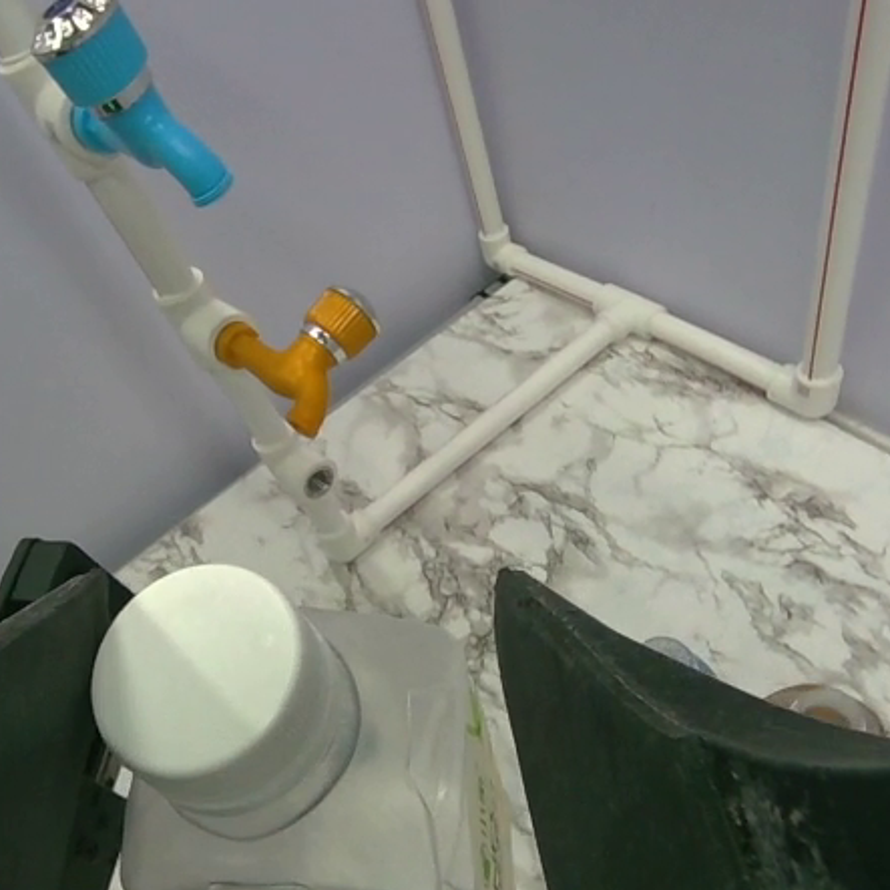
Question: If a spotlight crossed the photo starting at the right edge, would it light the bottle at (304, 824) before or after lighting the centre?
Answer: After

Question: Which vertical line of a 3x3 composition grid lies farther from the white cap at (228, 704): right or left?
Answer: Right

Question: If I pad the canvas so the white cap at (228, 704) ends up centred, which side needs no padding, right or left?
Answer: Right

